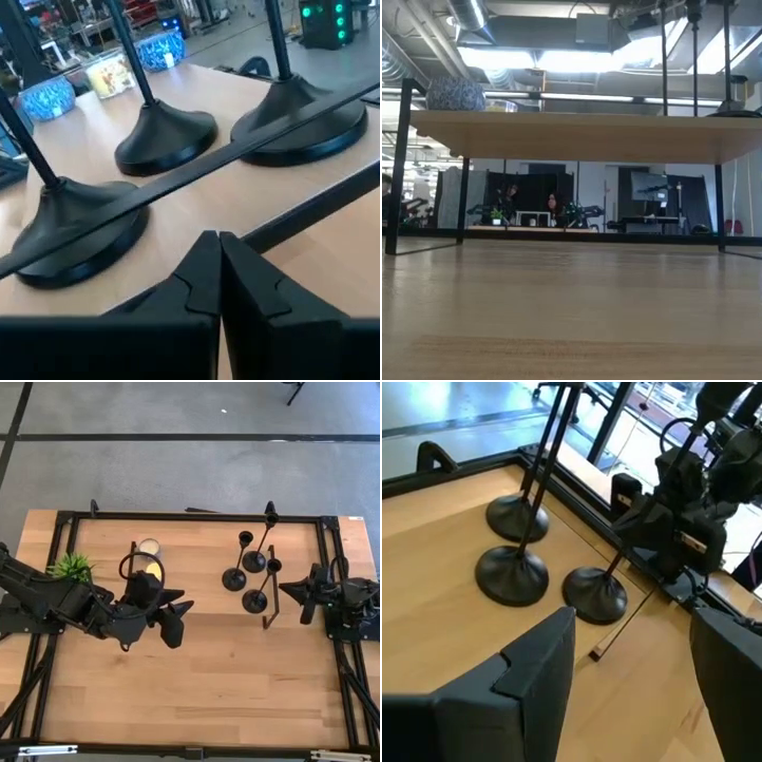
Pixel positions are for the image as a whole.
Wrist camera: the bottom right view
left or right the holders located at (x=512, y=574): left
range to the holders located at (x=512, y=574): 33.5 cm
